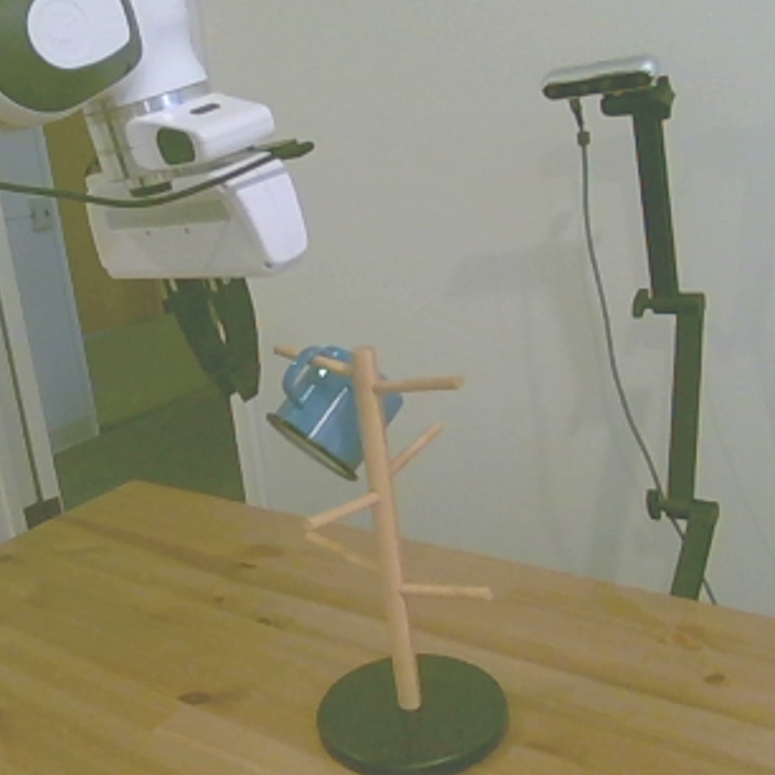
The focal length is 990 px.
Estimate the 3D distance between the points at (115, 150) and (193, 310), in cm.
13.1
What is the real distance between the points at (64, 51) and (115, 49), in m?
0.034
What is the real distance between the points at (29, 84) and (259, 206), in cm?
15.3
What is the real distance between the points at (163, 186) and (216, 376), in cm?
15.1
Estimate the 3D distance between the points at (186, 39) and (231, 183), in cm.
11.3
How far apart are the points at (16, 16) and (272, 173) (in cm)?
17.6
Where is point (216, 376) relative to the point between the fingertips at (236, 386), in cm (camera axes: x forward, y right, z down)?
-0.4, -1.5, -0.8
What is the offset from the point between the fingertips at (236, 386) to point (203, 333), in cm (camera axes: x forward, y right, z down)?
-1.4, -2.3, -3.9
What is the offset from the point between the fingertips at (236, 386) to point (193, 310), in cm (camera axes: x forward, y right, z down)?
-2.0, -3.0, -5.6
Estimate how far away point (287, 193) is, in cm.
63.4
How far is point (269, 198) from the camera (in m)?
0.625
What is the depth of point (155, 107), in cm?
63.5
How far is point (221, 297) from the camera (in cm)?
69.2
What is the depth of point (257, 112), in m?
0.634
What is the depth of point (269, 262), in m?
0.630
